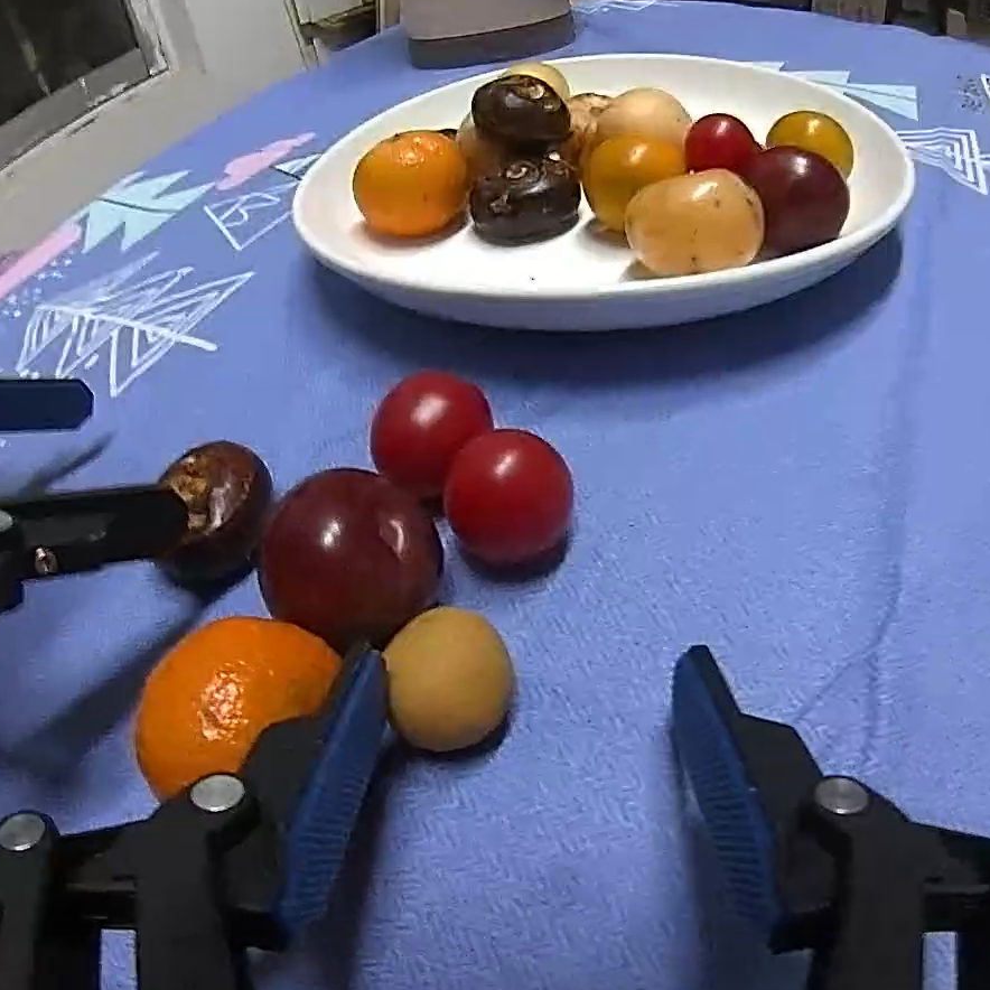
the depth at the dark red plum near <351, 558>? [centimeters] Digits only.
13.1
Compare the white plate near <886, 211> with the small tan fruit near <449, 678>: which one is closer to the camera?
small tan fruit
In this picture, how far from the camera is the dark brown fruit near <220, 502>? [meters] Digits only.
0.166
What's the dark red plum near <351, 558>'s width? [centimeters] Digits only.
3.9
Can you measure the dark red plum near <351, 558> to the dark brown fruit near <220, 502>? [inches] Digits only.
2.3
